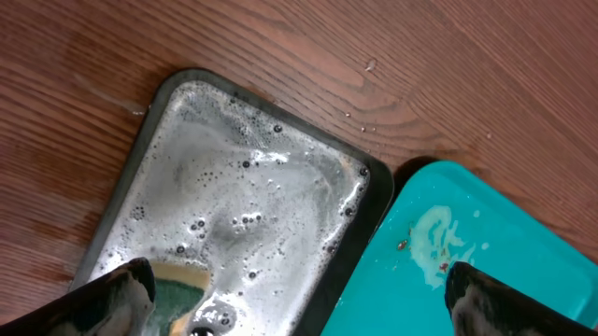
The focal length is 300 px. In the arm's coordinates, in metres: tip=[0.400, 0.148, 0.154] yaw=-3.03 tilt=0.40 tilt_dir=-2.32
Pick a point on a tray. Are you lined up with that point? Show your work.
Tray: at (249, 201)
Spot straight below the gripper: (240, 174)
Error right in the picture ≈ 0.007 m
Error up in the picture ≈ -0.023 m
Picture right, in the arm's axes = (cos(yaw), sin(yaw)) = (cos(-3.03), sin(-3.03)) = (-0.994, -0.111)
Picture up, in the arm's axes = (-sin(yaw), cos(yaw)) = (0.111, -0.994)
Move = error right × picture right + error up × picture up = 0.007 × (-0.994, -0.111) + (-0.023) × (0.111, -0.994) = (-0.010, 0.022) m
Target = tip + move = (0.400, 0.148) + (-0.010, 0.022) = (0.390, 0.170) m
Distance to move = √((-0.010)² + 0.022²) = 0.024 m
Lined up (within 0.02 m)? 0.024 ≥ 0.02, so no
